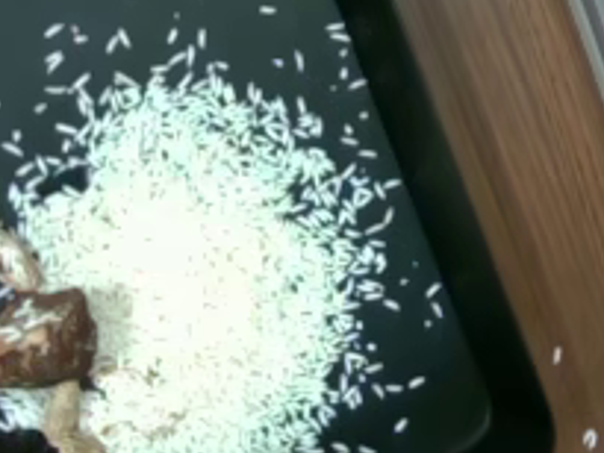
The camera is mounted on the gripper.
What is the true 3D distance from the spot at pixel (355, 448) to the spot at pixel (51, 222), in m? Number only.
Answer:
0.129
What is the true 3D distance from the spot at pixel (163, 136) to the spot at pixel (13, 307), in m? Number only.
Answer:
0.070
What is the true 3D distance from the spot at pixel (148, 248) to the spot at pixel (352, 27), in m? Number only.
Answer:
0.103
what is distance of the spot at pixel (284, 130) to the camera
Measure in m. Number only.
Answer:
0.345
What's the camera's distance to the spot at pixel (352, 27), in m? Number only.
Answer:
0.345
At what distance from the camera does the spot at pixel (13, 307) appear, in m? Number only.
Answer:
0.329
How far is the spot at pixel (148, 248) from me, looking through this camera, in m? Number only.
Answer:
0.342
How much distance separates the camera from the spot at pixel (355, 448), in m? Number only.
Answer:
0.356
